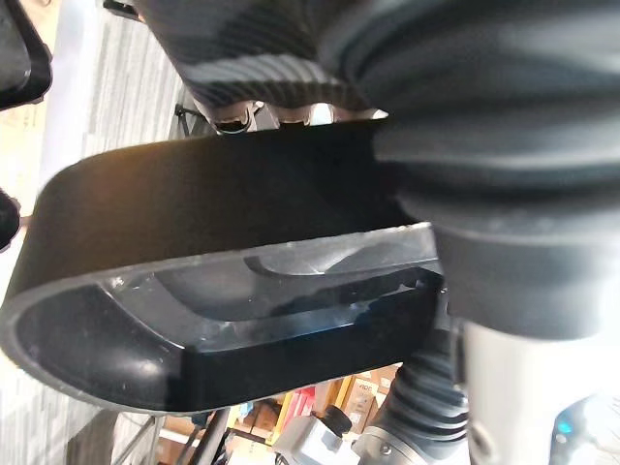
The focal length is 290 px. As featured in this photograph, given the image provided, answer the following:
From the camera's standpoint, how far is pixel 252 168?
0.258 ft

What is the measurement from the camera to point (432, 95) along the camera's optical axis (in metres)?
0.059

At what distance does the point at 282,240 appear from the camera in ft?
0.233

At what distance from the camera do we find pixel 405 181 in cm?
7.1

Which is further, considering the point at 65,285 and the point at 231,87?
the point at 231,87

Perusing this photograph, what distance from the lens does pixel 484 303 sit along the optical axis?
6.6 centimetres

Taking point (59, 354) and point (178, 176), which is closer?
point (178, 176)

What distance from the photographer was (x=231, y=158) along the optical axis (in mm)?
80

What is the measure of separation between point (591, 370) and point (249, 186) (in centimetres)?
9.5

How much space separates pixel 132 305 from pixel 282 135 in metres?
0.135

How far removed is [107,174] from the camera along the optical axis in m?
0.078

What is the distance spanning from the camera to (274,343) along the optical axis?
0.255 meters

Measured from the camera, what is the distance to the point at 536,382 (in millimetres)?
72

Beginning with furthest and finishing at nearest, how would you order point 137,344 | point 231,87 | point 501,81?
1. point 137,344
2. point 231,87
3. point 501,81

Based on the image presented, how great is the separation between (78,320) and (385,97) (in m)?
0.144

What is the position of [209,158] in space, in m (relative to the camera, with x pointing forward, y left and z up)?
(0.079, 0.030, 0.023)

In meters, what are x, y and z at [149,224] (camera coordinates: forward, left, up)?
(0.070, 0.041, 0.005)

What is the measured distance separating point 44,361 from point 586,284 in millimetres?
156

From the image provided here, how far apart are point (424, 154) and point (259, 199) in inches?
1.59

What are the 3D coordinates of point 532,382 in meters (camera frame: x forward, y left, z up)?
(0.073, -0.053, -0.034)

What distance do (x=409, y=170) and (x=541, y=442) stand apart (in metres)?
0.096

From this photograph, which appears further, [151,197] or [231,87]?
[231,87]

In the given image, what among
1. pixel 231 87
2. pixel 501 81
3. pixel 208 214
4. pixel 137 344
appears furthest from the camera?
pixel 137 344
